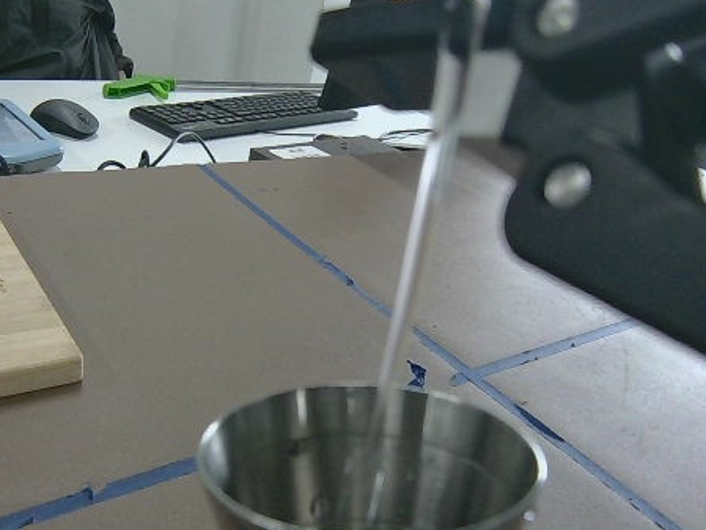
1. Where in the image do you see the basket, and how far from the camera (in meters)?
I don't see the basket anywhere in the frame.
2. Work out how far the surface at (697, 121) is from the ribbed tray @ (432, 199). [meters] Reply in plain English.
I'd need a view that shows the ribbed tray, and this one doesn't.
